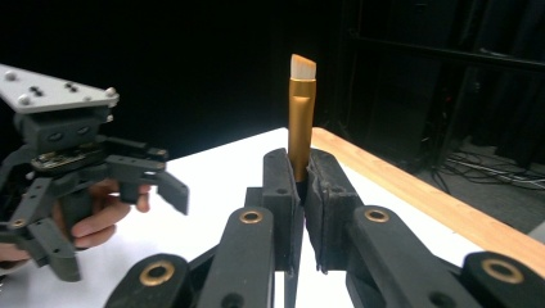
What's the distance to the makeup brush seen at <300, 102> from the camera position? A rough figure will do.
94mm
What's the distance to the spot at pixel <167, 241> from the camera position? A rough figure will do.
364mm
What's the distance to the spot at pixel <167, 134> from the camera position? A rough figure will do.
1123mm
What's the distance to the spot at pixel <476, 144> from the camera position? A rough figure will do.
1825mm
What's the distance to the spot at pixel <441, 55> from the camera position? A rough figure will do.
1001mm
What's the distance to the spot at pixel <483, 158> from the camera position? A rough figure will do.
1732mm
